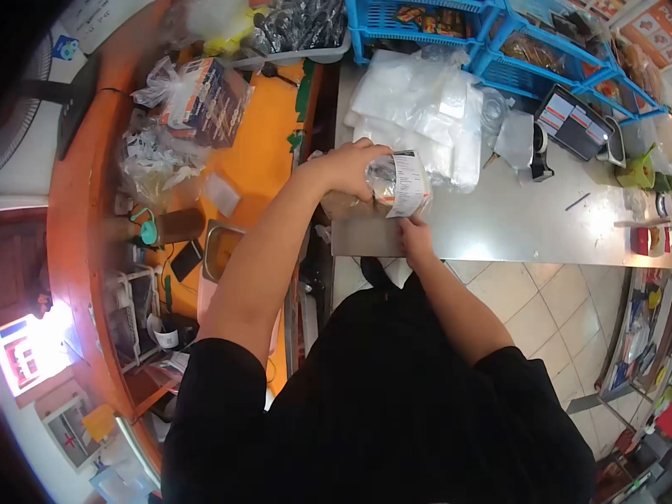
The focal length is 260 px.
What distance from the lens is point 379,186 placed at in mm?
476

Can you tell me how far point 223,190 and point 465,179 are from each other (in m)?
0.66

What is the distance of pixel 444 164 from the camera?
1.787 feet

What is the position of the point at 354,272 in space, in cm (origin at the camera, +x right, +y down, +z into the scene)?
(10.8, 12.3, 153.9)

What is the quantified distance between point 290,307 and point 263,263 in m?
0.42

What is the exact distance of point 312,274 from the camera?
149.2cm

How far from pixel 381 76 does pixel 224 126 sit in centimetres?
43.3

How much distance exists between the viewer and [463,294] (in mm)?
431

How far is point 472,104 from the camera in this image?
516 mm

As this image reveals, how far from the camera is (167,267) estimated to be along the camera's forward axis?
800 mm

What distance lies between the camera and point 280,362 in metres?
0.70

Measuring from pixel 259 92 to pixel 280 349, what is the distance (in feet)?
2.49

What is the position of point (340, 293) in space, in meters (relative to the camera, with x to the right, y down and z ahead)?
(0.025, 0.244, 1.532)

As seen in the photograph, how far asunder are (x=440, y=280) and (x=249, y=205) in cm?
52.3

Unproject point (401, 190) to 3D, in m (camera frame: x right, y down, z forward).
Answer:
(0.122, -0.116, 0.468)

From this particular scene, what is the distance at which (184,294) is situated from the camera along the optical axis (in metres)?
0.78

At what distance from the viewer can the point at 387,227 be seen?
2.026ft
